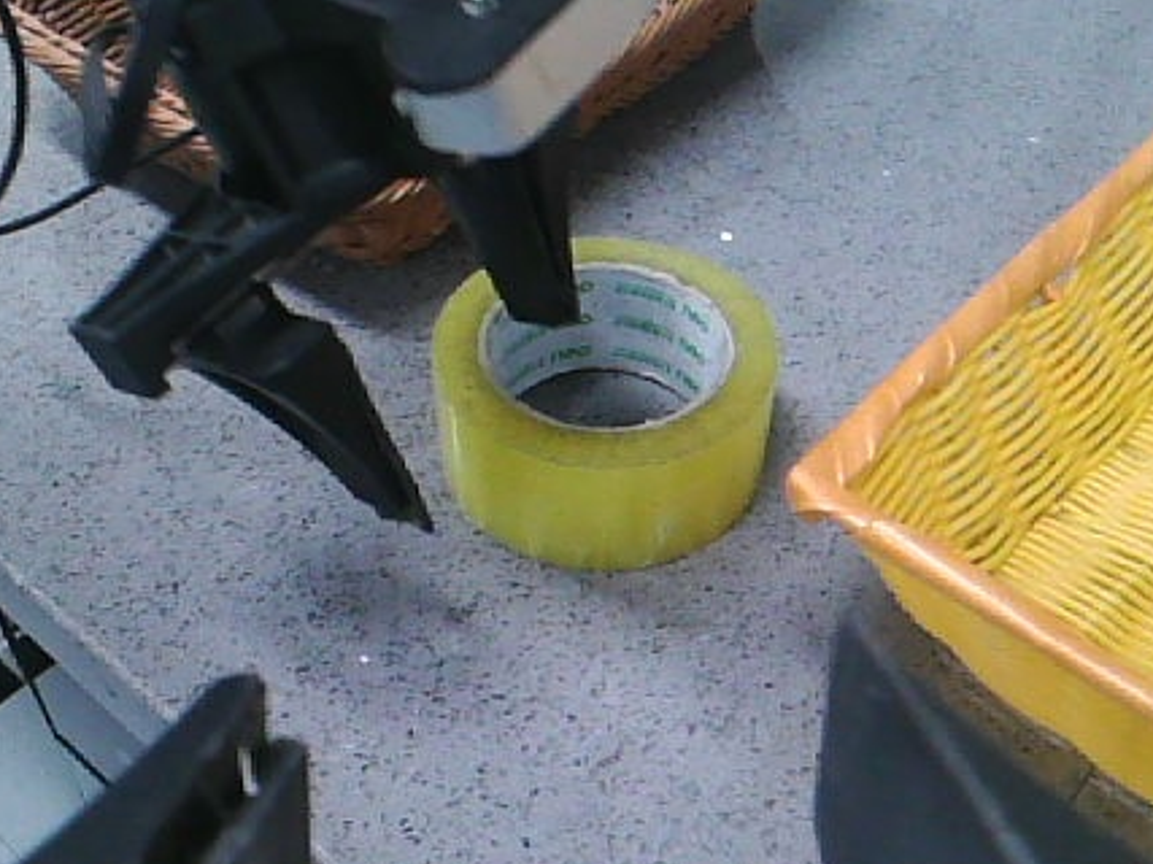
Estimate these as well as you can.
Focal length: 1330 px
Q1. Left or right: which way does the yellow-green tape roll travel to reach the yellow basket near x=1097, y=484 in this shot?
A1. right

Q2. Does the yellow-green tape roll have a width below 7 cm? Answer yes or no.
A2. no

